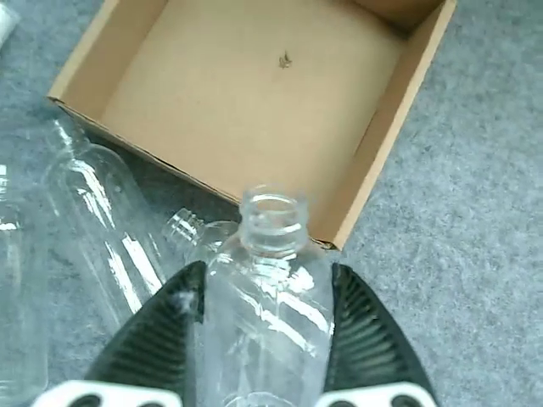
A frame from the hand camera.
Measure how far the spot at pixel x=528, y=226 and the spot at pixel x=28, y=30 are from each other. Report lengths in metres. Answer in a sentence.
The vector from the spot at pixel x=528, y=226 to the spot at pixel x=28, y=30 has a length of 0.321 metres.
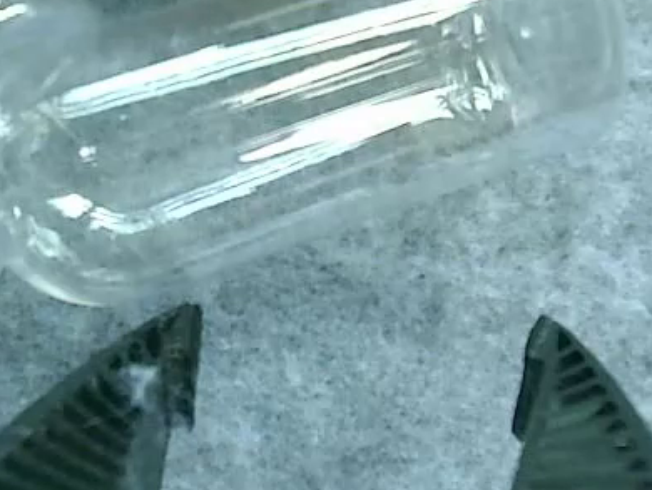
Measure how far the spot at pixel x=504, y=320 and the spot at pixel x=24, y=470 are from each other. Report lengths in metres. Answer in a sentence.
The vector from the spot at pixel x=504, y=320 to the spot at pixel x=24, y=470 has a length of 0.090 metres.
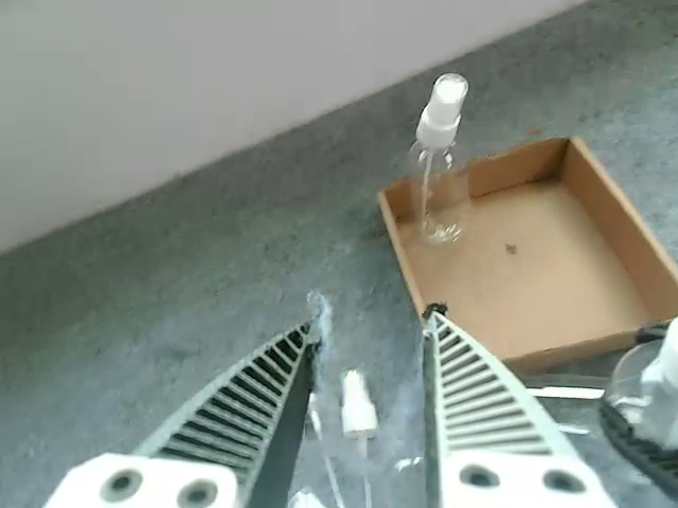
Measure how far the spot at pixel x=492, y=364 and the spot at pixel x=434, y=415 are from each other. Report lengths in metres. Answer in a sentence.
The vector from the spot at pixel x=492, y=364 to the spot at pixel x=434, y=415 has a length of 0.019 metres.
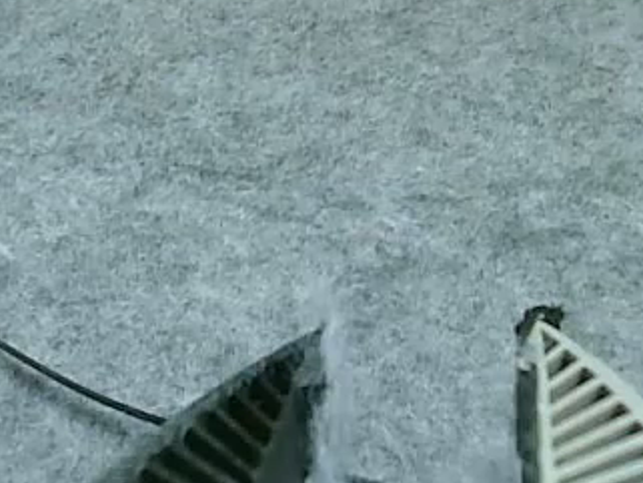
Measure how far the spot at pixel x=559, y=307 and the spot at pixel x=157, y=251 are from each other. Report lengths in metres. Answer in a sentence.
The vector from the spot at pixel x=559, y=307 to the spot at pixel x=157, y=251 has a length of 0.088 metres.
